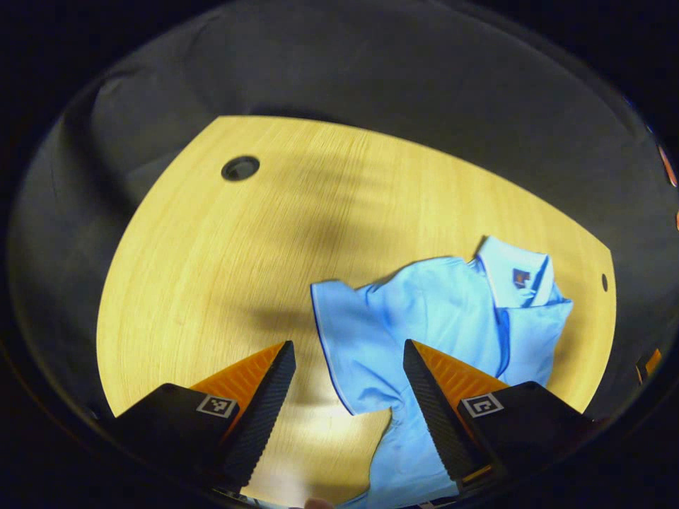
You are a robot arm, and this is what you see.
How far away does the light blue polo shirt near (441, 311) sit from the point where this was shot, in centimetres? Leave out the unit. 23.1
How far away does the wooden table near (215, 268) sit from the point where this was shot, in centimetres? Leave out the unit. 23.8
How far away does the point at (431, 359) sit from the point where this was shot, in centimetres? Leave out the unit. 10.8
How far away does the point at (274, 100) sit from the point where this was shot, in centimetres? Leave out the unit. 29.2
How far away does the point at (240, 245) sit from the point where this was shot, in centimetres? Leave out the unit. 25.2
